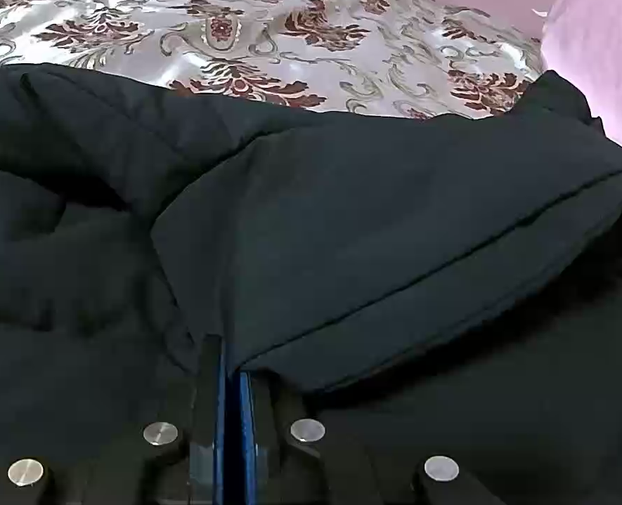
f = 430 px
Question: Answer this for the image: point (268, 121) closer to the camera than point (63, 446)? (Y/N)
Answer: N

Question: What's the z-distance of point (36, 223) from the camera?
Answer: About 14.1 cm

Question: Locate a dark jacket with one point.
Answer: (108, 253)

